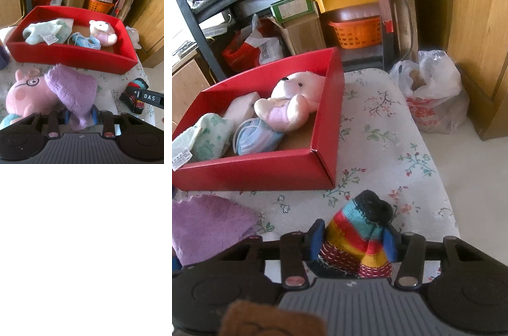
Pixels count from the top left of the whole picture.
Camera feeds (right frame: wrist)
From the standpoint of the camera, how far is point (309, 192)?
0.200 meters

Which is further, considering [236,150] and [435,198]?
[236,150]

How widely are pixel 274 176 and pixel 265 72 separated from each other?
7.48 inches

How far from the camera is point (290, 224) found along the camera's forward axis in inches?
7.33

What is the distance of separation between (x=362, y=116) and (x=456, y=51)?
547 mm

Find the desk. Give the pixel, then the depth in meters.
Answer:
[390,134], 0.217 meters

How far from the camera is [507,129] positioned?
440 mm

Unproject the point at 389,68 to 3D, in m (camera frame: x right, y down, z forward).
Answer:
(0.165, -0.343, 0.580)

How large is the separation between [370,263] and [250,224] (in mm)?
129

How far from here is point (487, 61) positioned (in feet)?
1.157

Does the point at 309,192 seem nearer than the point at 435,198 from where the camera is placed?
No

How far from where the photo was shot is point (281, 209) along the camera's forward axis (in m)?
0.197

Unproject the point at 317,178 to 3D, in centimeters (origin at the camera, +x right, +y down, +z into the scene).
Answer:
(-2.0, 1.0, 17.5)

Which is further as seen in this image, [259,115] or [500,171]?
[500,171]

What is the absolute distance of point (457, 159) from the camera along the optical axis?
0.475 m

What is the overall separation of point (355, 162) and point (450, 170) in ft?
1.262

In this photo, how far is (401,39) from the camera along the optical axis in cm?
49.8

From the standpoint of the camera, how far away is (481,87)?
0.423m
